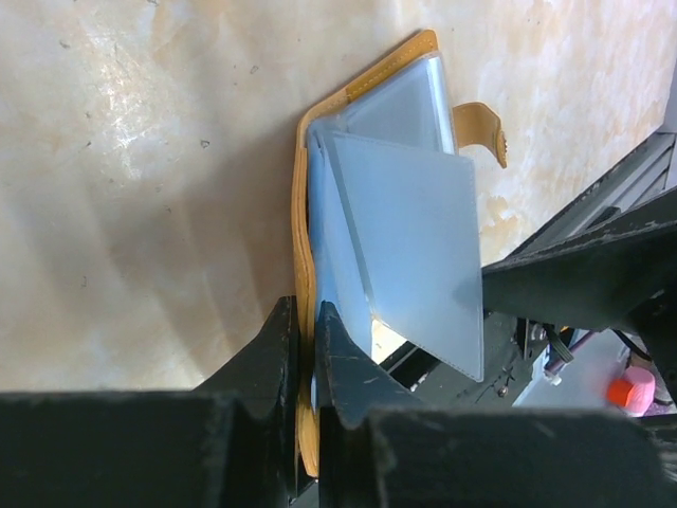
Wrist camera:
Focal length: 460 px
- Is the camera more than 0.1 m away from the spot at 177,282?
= Yes.
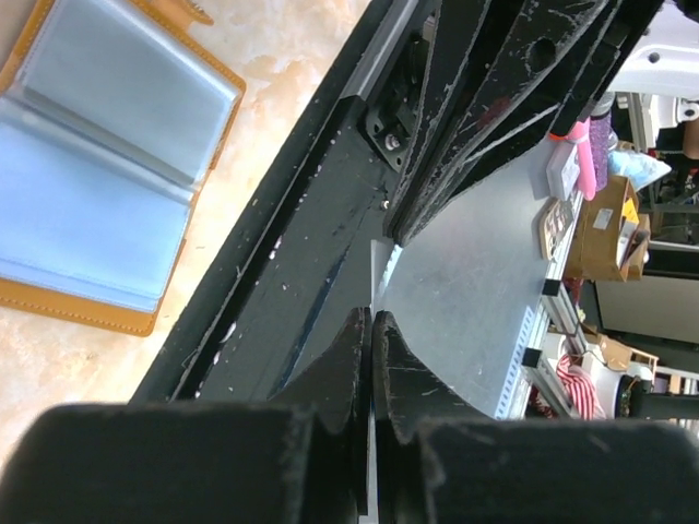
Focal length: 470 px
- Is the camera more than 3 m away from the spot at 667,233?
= Yes.
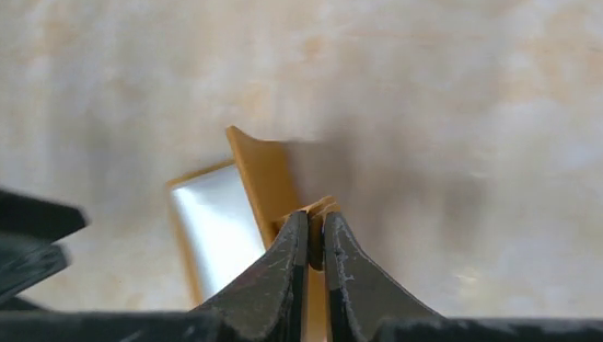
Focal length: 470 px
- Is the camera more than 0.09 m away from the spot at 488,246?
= Yes.
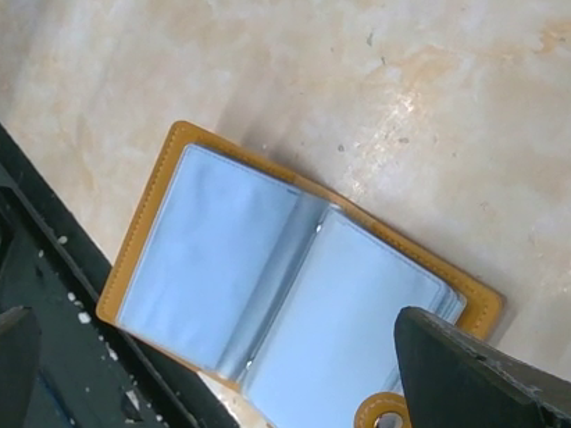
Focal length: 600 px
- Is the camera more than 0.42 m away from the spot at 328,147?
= No.
